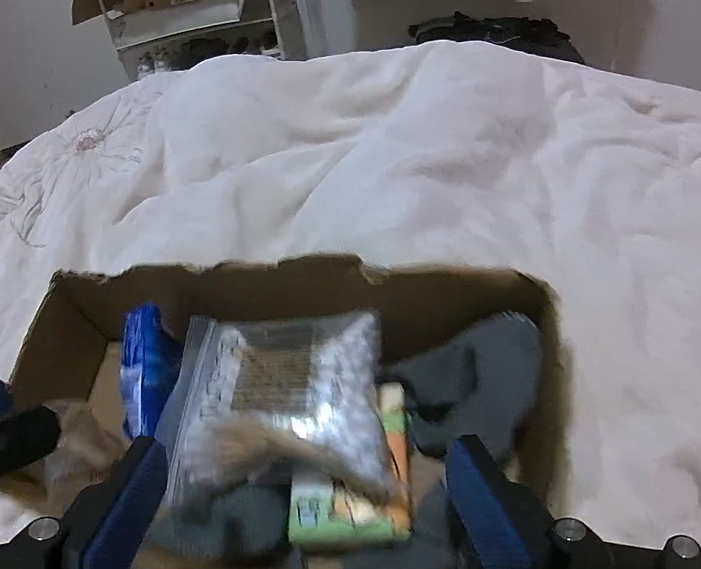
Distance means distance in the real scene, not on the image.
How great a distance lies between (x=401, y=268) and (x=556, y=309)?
6.1 centimetres

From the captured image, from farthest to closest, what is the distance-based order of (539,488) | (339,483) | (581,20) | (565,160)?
(581,20) > (565,160) > (339,483) > (539,488)

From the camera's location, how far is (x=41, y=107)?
216.7cm

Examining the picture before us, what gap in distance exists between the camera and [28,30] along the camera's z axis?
1.746 metres

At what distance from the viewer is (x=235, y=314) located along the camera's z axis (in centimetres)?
20.1

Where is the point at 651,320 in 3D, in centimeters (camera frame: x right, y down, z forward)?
(22.5, 2.0, 27.1)

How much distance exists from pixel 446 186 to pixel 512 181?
0.099 meters

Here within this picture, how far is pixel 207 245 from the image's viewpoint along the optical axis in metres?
0.347

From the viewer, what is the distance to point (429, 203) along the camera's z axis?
11.64 inches

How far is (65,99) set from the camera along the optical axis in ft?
6.983

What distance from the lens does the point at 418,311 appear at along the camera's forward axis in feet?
0.572

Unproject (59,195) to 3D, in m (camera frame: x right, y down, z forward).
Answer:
(-0.376, -0.126, 0.476)

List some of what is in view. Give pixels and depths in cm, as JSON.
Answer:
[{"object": "cotton swab bag", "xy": [285, 397], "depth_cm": 14.1}, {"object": "grey cloth", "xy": [477, 383], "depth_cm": 15.0}, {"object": "open cardboard box", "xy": [257, 285], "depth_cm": 18.5}, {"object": "blue tissue packet", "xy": [144, 369], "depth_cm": 16.9}]

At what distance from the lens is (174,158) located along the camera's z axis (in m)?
0.472

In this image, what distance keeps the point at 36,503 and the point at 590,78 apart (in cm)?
79.0

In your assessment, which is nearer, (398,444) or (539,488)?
(539,488)

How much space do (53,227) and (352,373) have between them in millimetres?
463

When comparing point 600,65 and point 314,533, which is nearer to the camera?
point 314,533
